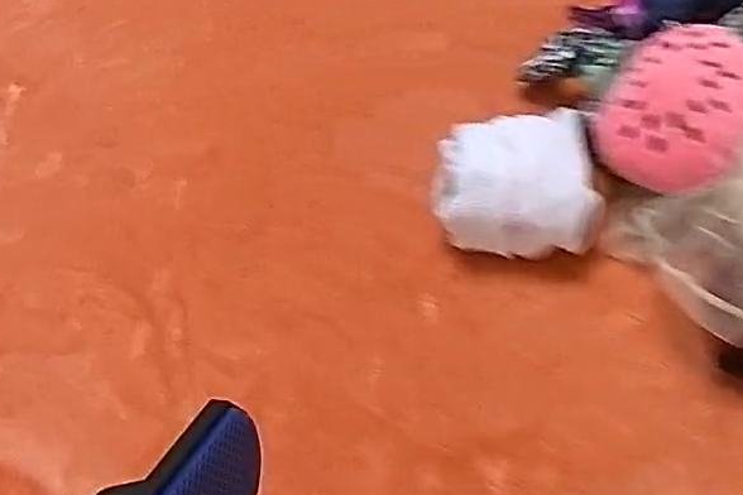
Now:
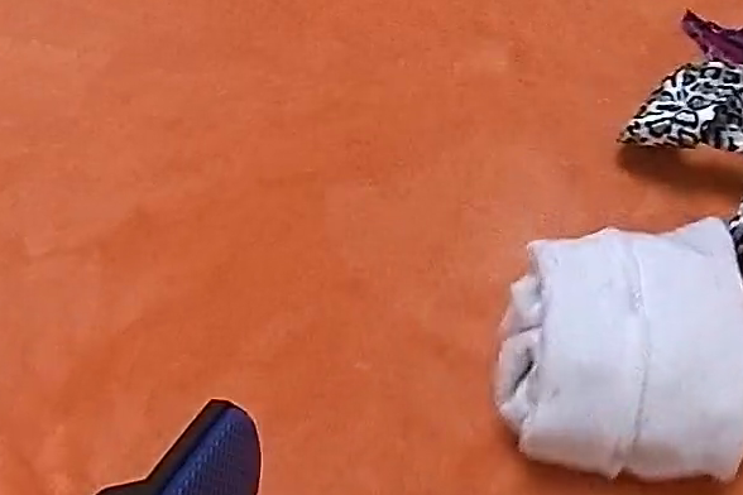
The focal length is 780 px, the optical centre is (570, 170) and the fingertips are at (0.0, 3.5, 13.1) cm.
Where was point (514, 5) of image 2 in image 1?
[453, 6]
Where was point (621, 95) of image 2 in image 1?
[522, 56]
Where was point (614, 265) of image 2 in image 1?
[498, 127]
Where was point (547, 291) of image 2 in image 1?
[458, 140]
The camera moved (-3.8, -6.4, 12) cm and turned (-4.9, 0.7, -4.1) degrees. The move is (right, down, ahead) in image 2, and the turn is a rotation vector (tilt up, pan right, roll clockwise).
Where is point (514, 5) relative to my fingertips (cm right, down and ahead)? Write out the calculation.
Same point in image 1: (453, 6)
Lens distortion: small
Corrected for the turn = (453, 6) rotated by (4.9, -0.7, 4.1) degrees = (455, -74)
Parallax in y = -74 - 5 = -79 px
Pixels from centre = -74 - 170 = -244 px
Depth = (focal length * move down - pixels from centre * move ahead) / parallax = (780 * (-6.4) - (-244) * 12) / (-79) = (-4992 - (-2928)) / (-79) = -2064 / (-79) = 26.1 cm
Right of the camera = (x - centre x) * depth / focal length = (514 - 570) * 26.1 / 780 = -1.9 cm
Down from the camera = (y - centre y) * depth / focal length = (5 - 170) * 26.1 / 780 = -5.5 cm
From the fingertips = (right, down, depth) - fingertips = (-1.9, -5.5, 26.1) - (0.0, 3.5, 13.1) = (-1.9, -9.0, 13.0) cm
Is that point where the fingertips would close? no
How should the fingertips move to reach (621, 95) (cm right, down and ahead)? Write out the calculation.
Same point in image 1: (522, 56)
Lens distortion: small
Corrected for the turn = (522, 56) rotated by (4.9, -0.7, 4.1) degrees = (522, -17)
Parallax in y = -17 - 95 = -112 px
Pixels from centre = -17 - 170 = -187 px
Depth = (focal length * move down - pixels from centre * move ahead) / parallax = (780 * (-6.4) - (-187) * 12) / (-112) = (-4992 - (-2244)) / (-112) = -2748 / (-112) = 24.5 cm
Right of the camera = (x - centre x) * depth / focal length = (621 - 570) * 24.5 / 780 = 1.6 cm
Down from the camera = (y - centre y) * depth / focal length = (95 - 170) * 24.5 / 780 = -2.4 cm
From the fingertips = (right, down, depth) - fingertips = (1.6, -2.4, 24.5) - (0.0, 3.5, 13.1) = (1.6, -5.9, 11.4) cm
Is that point where the fingertips would close? no
